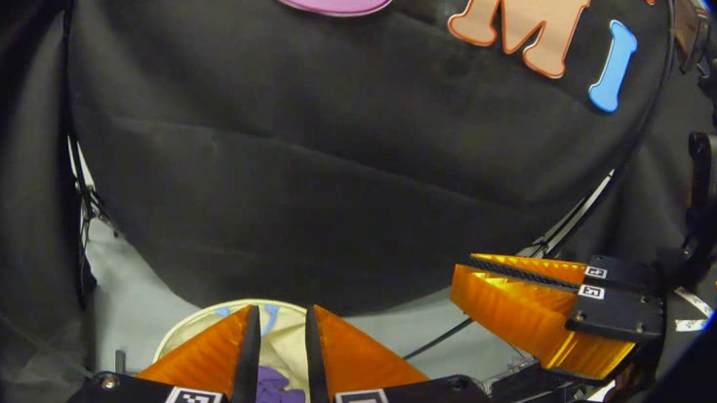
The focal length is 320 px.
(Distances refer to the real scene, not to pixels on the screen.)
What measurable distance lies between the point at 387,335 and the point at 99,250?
1.03 metres

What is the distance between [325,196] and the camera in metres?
0.61

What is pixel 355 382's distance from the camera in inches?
3.67

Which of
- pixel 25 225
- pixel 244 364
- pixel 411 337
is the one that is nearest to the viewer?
pixel 244 364

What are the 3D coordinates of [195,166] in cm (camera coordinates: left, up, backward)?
(29.7, 7.1, -51.1)

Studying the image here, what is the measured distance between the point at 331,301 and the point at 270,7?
859mm

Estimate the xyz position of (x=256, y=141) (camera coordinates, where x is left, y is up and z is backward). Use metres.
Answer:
(0.175, 0.116, -0.506)

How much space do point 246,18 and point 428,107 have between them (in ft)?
1.14

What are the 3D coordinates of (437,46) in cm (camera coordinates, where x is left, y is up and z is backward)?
(-14.5, 28.2, -44.8)

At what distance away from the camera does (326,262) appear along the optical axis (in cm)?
76.1

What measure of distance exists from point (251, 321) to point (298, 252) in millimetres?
592

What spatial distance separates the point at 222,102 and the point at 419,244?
574mm

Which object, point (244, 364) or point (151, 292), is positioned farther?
point (151, 292)

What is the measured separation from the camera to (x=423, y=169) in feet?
1.99

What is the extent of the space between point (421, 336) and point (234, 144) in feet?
2.97

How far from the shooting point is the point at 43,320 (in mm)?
378

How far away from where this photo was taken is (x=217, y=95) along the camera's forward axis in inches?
17.18

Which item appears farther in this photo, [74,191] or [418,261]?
[418,261]

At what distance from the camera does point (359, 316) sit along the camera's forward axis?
955 millimetres

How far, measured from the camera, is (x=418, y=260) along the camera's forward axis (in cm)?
80.5

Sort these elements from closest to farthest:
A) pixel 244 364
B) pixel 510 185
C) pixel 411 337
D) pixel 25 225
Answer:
1. pixel 244 364
2. pixel 25 225
3. pixel 510 185
4. pixel 411 337

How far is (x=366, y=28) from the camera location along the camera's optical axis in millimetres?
415

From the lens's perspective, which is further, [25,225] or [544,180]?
[544,180]
